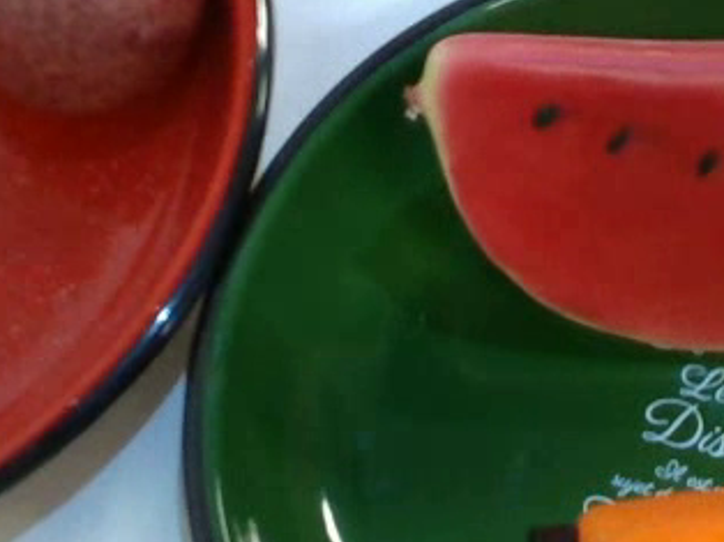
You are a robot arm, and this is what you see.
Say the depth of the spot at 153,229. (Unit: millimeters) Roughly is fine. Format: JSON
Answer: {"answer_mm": 332}
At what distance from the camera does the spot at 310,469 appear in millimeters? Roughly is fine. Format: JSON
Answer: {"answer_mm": 303}
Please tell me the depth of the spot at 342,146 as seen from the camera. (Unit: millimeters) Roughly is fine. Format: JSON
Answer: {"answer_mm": 312}
